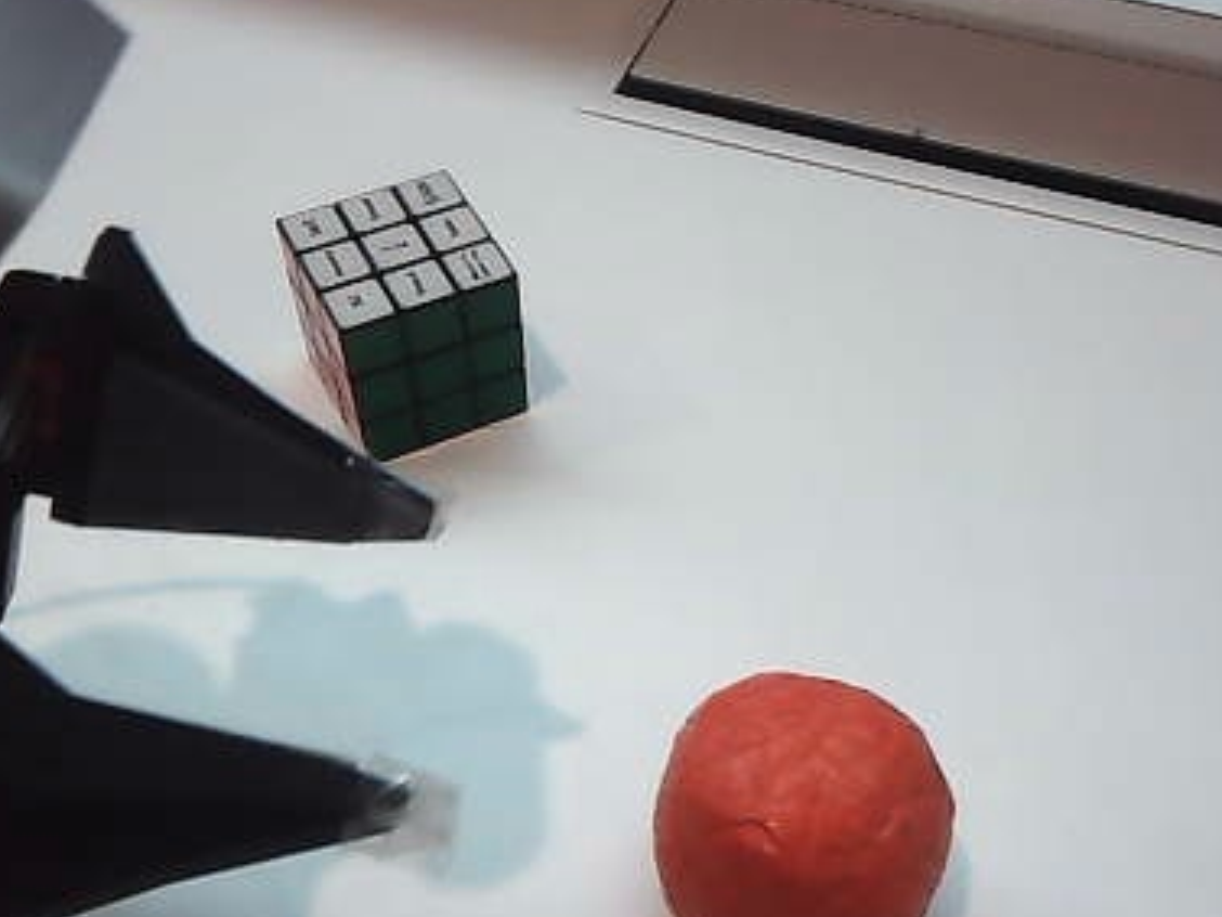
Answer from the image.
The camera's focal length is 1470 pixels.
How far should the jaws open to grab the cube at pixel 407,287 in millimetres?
70
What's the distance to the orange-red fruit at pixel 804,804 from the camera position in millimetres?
324
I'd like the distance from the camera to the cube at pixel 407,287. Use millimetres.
437
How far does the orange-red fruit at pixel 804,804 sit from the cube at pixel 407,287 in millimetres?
208
